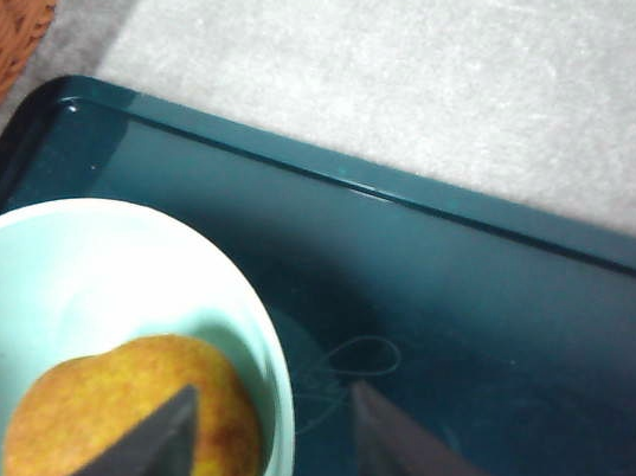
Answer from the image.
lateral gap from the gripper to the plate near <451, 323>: 2 inches right
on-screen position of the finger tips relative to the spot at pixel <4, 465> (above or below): Above
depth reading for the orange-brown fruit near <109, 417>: 5 inches
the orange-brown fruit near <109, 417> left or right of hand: Left
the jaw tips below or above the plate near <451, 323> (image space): Below
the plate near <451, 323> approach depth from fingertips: 2 inches
